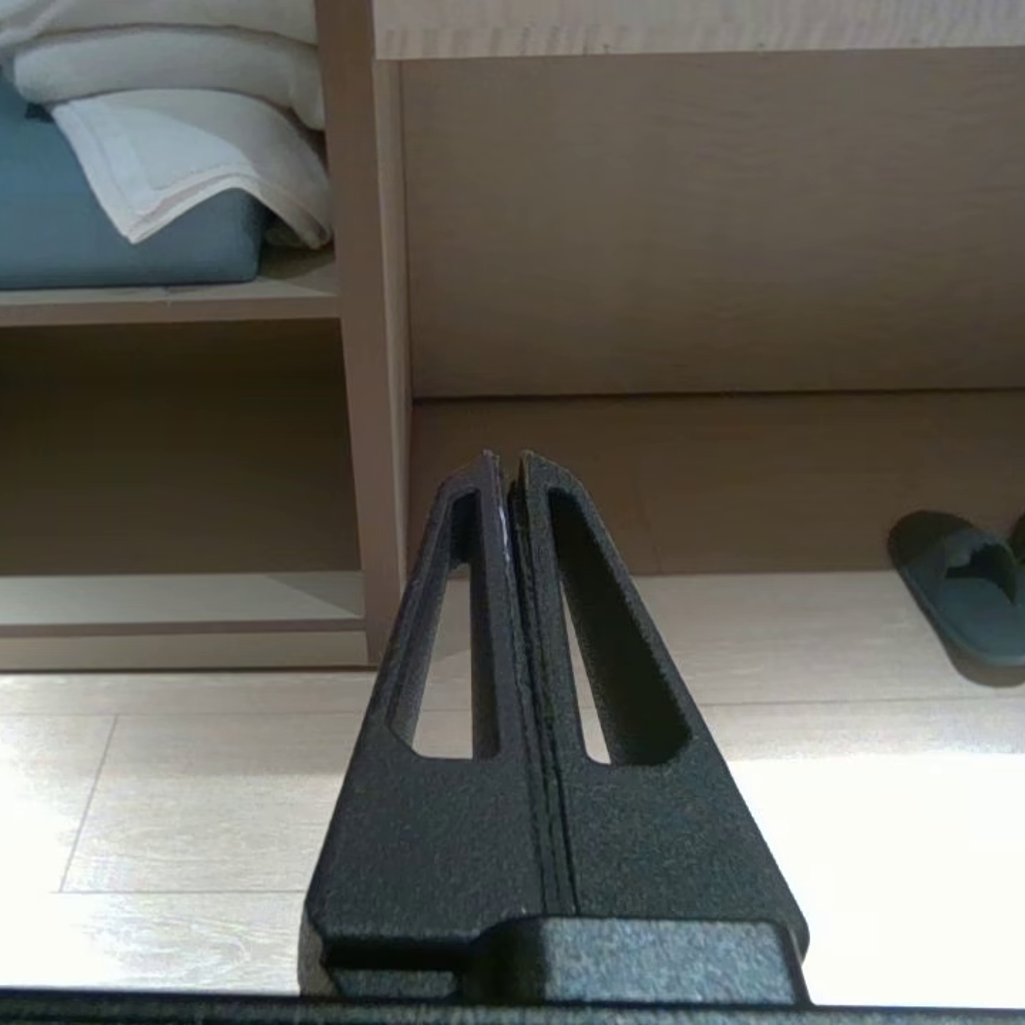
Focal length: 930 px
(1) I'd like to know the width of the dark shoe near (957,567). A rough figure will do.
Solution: 113 mm
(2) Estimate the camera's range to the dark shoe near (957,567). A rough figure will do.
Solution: 1021 mm
